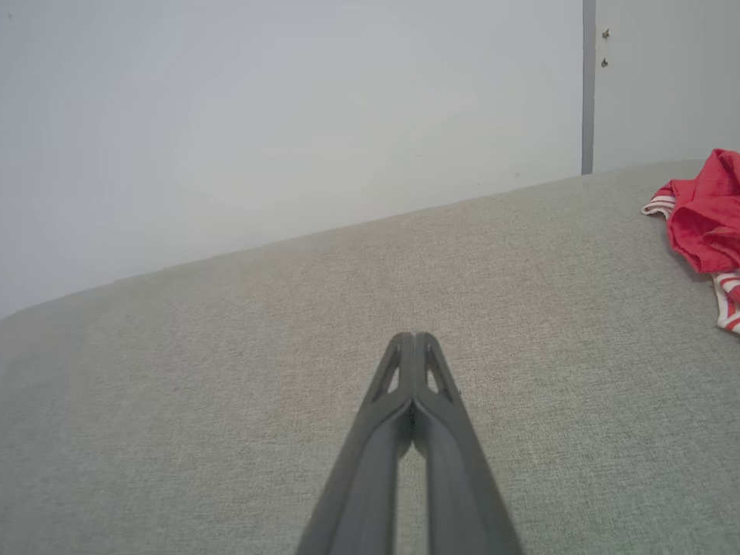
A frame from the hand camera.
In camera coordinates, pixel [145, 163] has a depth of 25.8 inches.
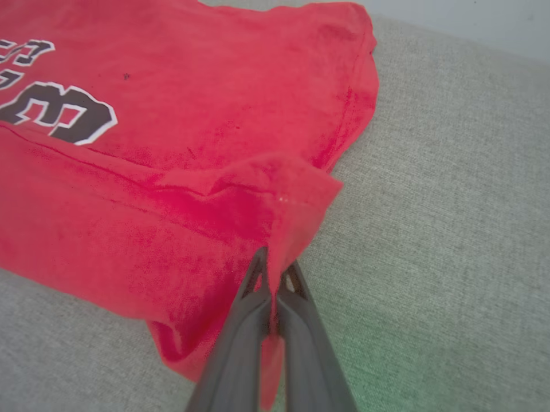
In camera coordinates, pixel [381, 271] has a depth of 5.2 inches.
